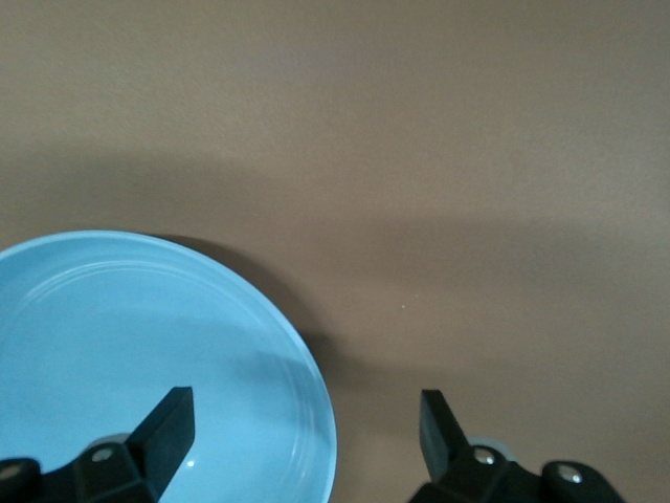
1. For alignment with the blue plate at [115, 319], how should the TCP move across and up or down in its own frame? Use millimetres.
Left: 96 millimetres, up: 24 millimetres.
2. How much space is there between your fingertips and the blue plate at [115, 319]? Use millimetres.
Approximately 105 millimetres.
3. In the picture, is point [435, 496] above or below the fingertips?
Below.
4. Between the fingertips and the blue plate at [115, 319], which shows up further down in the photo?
The fingertips.
